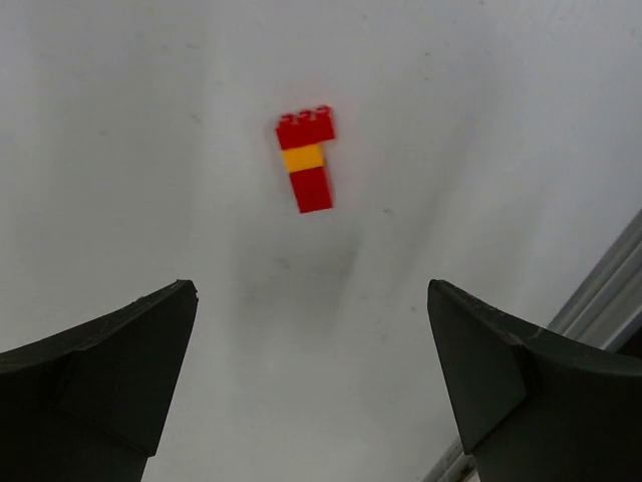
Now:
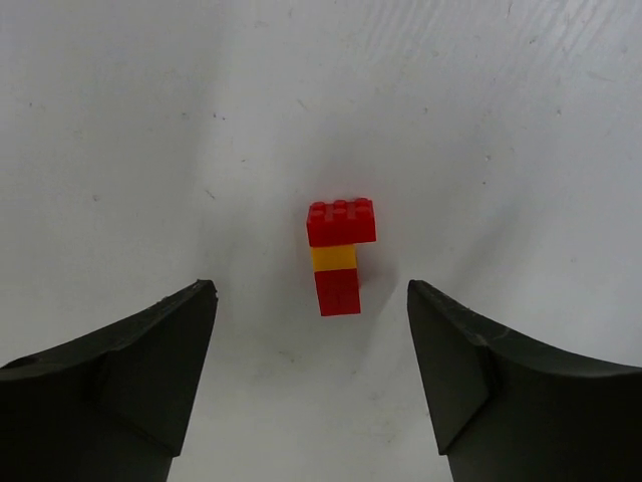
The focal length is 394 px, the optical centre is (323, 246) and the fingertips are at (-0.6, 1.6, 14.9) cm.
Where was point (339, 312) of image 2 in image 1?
[315, 208]
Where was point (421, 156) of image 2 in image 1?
[367, 60]
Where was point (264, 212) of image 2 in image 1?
[240, 125]
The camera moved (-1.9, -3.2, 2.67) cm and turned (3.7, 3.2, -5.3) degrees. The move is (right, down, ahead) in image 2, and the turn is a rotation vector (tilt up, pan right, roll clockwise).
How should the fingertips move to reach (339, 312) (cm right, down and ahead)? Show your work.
In image 1: (315, 208)
Lens distortion: small
Without the rotation = (315, 208) rotated by (-3.7, -3.2, 5.3) degrees = (295, 232)
Shift in y = 232 - 312 = -80 px
Pixels from centre = 232 - 246 = -14 px
Depth = (focal length * move down - pixels from centre * move ahead) / shift = (394 * (-3.2) - (-14) * 2.67) / (-80) = (-1260.8 - (-37.38)) / (-80) = -1223.42 / (-80) = 15.3 cm
Right of the camera = (x - centre x) * depth / focal length = (339 - 323) * 15.3 / 394 = 0.6 cm
Down from the camera = (y - centre y) * depth / focal length = (312 - 246) * 15.3 / 394 = 2.6 cm
Offset = (right, down, depth) - fingertips = (0.6, 2.6, 15.3) - (-0.6, 1.6, 14.9) = (1.2, 1.0, 0.4) cm
Would the fingertips close on that exact spot? yes
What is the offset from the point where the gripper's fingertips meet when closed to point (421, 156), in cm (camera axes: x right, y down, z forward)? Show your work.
In image 1: (367, 60)
Lens distortion: small
Without the rotation = (367, 60) rotated by (-3.7, -3.2, 5.3) degrees = (359, 95)
Shift in x = 359 - 421 = -62 px
Pixels from centre = 359 - 323 = 36 px
Depth = (focal length * move right - pixels from centre * move ahead) / shift = (394 * (-1.9) - 36 * 2.67) / (-62) = (-748.6 - 96.12) / (-62) = -844.72 / (-62) = 13.6 cm
Right of the camera = (x - centre x) * depth / focal length = (421 - 323) * 13.6 / 394 = 3.4 cm
Down from the camera = (y - centre y) * depth / focal length = (156 - 246) * 13.6 / 394 = -3.1 cm
Offset = (right, down, depth) - fingertips = (3.4, -3.1, 13.6) - (-0.6, 1.6, 14.9) = (4.0, -4.7, -1.3) cm
Would the fingertips close on that exact spot? no
